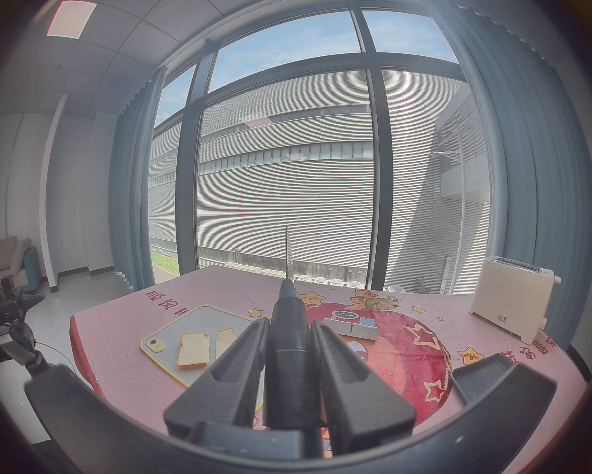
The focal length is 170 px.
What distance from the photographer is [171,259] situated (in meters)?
1.521

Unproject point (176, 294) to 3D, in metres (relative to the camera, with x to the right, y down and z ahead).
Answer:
(-0.356, 0.173, 0.418)

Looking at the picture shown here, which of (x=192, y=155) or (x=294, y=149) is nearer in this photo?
(x=294, y=149)

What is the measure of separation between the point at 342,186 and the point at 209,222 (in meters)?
1.068

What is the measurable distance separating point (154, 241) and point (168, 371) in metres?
2.083

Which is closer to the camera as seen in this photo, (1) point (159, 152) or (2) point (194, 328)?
(2) point (194, 328)

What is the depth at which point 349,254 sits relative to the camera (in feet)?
3.092

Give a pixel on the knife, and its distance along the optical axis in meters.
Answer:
(290,311), 0.083 meters

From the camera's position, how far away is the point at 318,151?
91.5cm

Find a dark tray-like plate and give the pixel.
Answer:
[480, 377]

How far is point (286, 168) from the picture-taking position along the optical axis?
3.266 feet

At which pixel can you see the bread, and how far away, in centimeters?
[192,349], 21.7 centimeters

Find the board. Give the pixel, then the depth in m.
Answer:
(196,320), 0.316 m

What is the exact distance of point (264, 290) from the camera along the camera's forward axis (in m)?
0.509

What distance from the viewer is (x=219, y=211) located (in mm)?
1228

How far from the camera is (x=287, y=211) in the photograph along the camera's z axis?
3.397 feet

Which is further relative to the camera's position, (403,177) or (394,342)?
(403,177)

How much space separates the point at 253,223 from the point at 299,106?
2.757 ft

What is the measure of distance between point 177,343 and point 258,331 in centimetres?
30.3

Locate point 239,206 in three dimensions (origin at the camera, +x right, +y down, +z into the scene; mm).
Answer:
(-410, -220, 1154)

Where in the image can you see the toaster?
(512, 298)

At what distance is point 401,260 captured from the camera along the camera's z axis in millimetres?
791
